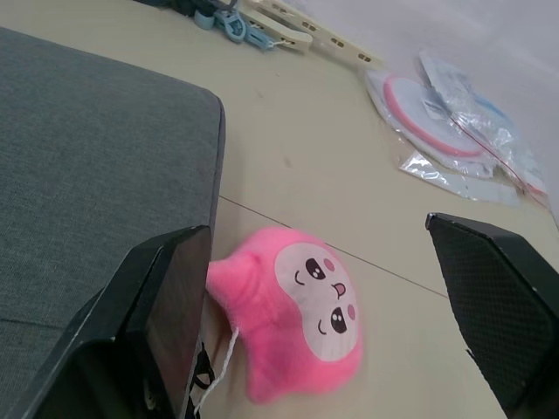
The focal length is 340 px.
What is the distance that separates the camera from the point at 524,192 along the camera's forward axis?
20.45 inches

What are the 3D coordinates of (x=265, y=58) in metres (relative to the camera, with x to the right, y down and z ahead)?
(-0.018, -0.199, 0.450)

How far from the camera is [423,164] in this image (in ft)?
1.434

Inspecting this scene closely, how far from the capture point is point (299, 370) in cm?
17.3

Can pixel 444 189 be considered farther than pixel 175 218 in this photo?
Yes

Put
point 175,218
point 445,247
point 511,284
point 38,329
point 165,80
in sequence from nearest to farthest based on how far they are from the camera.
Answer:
point 511,284, point 445,247, point 38,329, point 175,218, point 165,80

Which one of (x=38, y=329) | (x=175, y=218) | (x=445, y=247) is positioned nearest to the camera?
(x=445, y=247)

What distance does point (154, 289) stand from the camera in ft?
0.207

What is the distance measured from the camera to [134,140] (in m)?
0.216

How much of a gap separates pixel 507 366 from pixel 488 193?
0.476m

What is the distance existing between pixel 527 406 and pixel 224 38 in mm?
471

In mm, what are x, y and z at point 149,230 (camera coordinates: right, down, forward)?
(-67, 12, 178)

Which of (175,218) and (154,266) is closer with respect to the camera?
(154,266)

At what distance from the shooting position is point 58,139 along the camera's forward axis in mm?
189

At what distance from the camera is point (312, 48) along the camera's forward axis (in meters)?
0.516

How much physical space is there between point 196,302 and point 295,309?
0.347 feet

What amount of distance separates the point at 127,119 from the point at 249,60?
9.84 inches

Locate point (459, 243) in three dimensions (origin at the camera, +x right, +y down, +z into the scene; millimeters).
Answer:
(45, 9, 84)

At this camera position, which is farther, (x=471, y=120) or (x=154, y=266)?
(x=471, y=120)

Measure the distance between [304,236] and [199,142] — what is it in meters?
0.100

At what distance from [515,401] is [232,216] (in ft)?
0.715

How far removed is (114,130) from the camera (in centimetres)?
21.3

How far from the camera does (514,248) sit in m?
0.070
